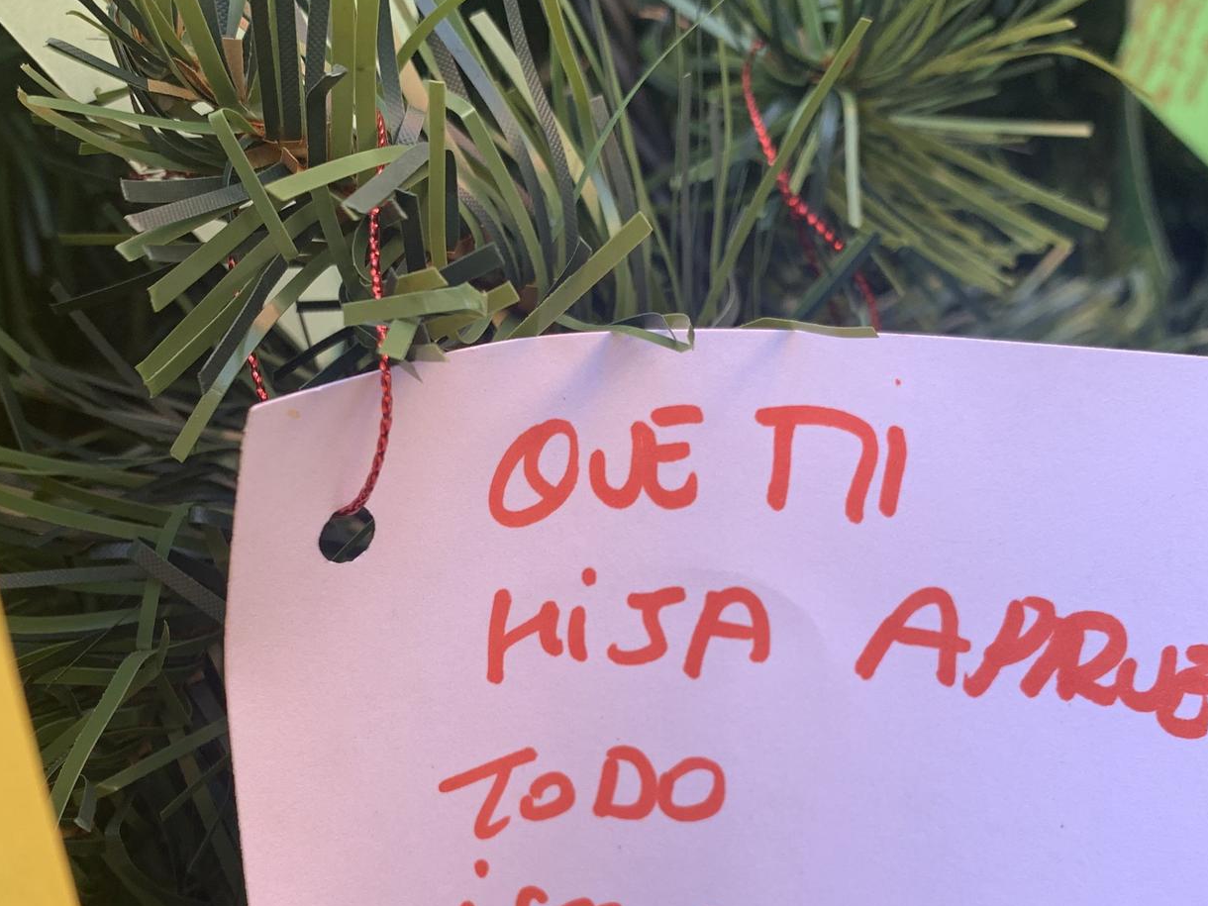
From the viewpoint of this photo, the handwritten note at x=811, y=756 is 15cm away.
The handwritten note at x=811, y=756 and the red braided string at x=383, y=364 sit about 5cm from each other.
